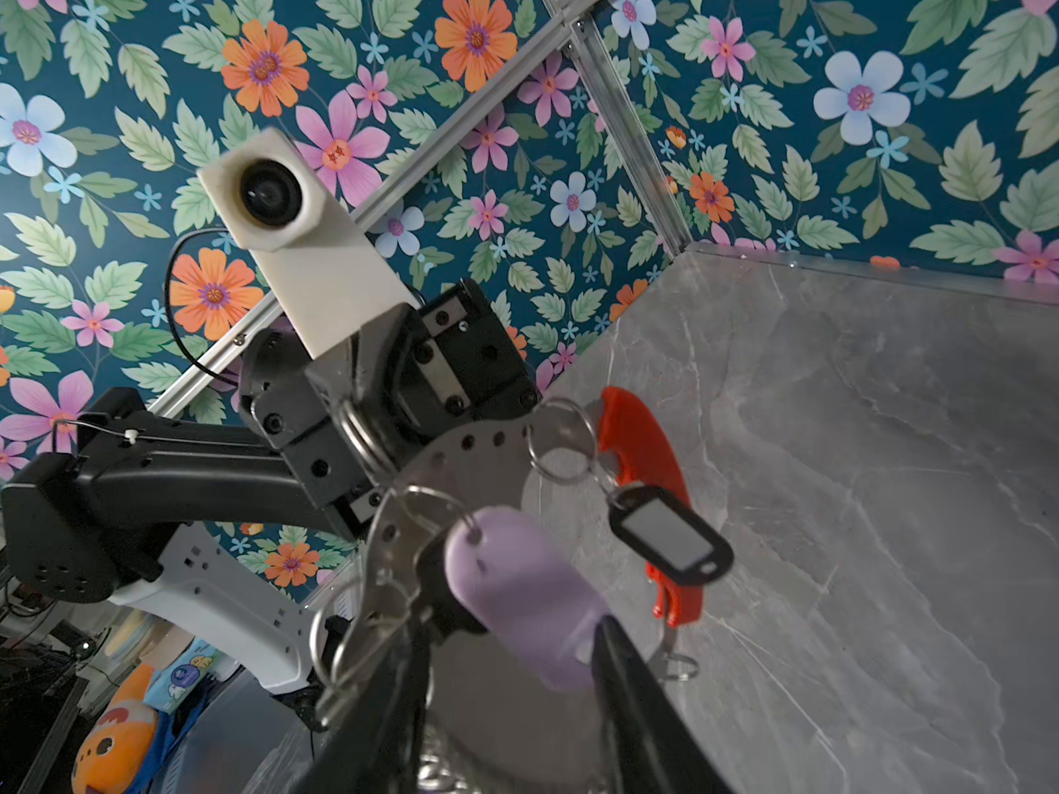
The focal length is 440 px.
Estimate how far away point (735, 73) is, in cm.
52.6
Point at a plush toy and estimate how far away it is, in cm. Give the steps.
Pixel: (112, 751)
Opposite edges: (97, 720), (149, 750)
Size in the image = sqrt((149 - 97)**2 + (750 - 720)**2) = 60 px
Real size ~ 10.0 cm
Distance = focal length * real size / size in the image = 440 * 10.0 / 60 = 73.3 cm
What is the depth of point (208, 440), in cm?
29.5
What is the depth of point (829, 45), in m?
0.427
